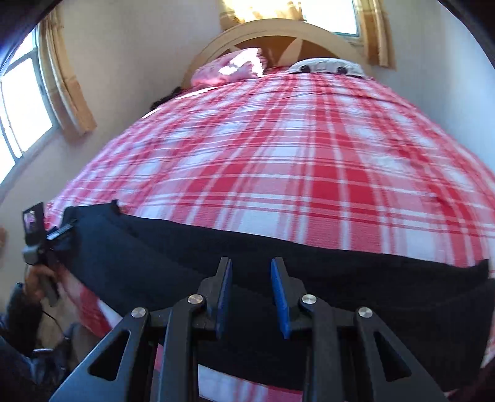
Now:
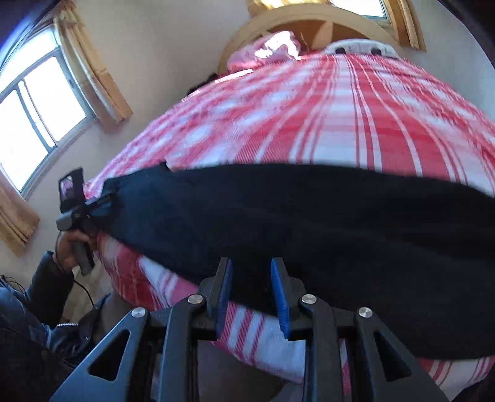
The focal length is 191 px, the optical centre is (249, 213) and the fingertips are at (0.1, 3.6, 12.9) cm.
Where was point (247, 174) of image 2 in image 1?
[180, 232]
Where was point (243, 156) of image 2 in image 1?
[182, 207]
